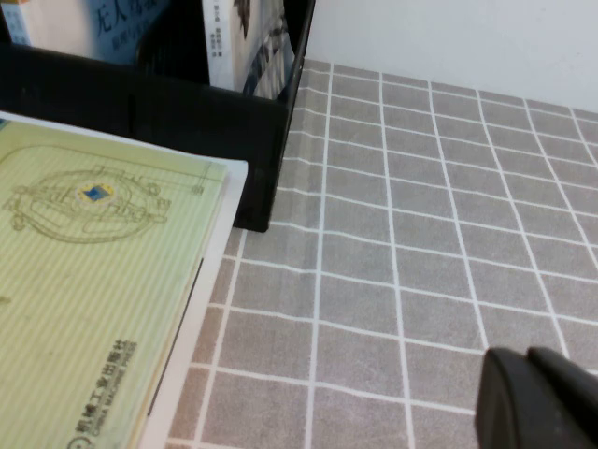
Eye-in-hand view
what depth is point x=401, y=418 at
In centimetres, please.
Point x=401, y=418 sits about 27.9 centimetres away.
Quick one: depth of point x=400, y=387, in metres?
Close to 0.292 metres.
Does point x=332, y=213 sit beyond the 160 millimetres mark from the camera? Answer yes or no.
yes
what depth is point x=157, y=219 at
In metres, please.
It's 0.255 metres away.
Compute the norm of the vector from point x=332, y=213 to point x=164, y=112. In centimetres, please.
Best guess: 13.4 centimetres.
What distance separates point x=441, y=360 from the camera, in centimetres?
It's roughly 31.1 centimetres from the lens.
